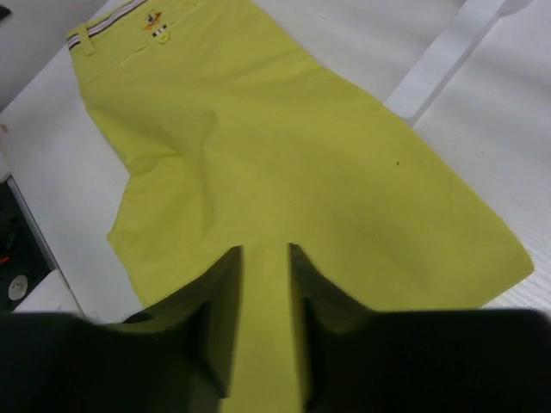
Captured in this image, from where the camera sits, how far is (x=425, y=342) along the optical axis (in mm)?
31

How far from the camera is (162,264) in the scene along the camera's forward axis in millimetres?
326

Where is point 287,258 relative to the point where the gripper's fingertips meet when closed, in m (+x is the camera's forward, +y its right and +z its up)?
(0.134, 0.013, -0.022)

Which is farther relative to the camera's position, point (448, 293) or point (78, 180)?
point (78, 180)

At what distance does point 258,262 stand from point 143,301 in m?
0.126

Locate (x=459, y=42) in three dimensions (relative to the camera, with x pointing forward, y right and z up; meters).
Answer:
(0.291, 0.158, 0.144)

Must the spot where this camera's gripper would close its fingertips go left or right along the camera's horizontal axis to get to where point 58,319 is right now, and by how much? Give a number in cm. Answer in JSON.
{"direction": "left", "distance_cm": 1.8}

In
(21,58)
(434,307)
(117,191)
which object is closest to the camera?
(434,307)

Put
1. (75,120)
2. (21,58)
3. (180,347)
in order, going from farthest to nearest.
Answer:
(21,58), (75,120), (180,347)

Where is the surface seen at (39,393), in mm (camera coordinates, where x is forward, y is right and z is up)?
(32, -23, -18)

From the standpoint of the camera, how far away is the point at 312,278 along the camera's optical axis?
4.05 inches

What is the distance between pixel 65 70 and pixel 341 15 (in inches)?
17.72

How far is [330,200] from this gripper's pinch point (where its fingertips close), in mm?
148

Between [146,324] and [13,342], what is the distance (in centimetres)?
3.6

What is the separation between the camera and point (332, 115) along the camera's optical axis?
1.041 ft

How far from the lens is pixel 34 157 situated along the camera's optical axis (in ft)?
1.613

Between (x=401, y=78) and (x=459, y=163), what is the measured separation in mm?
102

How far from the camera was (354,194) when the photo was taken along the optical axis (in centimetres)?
28.0

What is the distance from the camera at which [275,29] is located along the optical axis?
14.77 inches

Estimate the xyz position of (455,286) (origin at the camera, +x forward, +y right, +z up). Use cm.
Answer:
(24.2, 12.8, -5.5)

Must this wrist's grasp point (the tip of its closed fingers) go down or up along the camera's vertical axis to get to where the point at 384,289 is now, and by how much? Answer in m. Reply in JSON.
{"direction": "down", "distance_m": 0.041}

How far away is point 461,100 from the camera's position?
0.964 ft

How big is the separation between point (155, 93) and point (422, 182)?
0.280m

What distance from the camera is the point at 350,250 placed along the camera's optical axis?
26.9 centimetres

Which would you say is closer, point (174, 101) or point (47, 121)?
point (174, 101)

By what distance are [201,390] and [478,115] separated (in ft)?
0.995
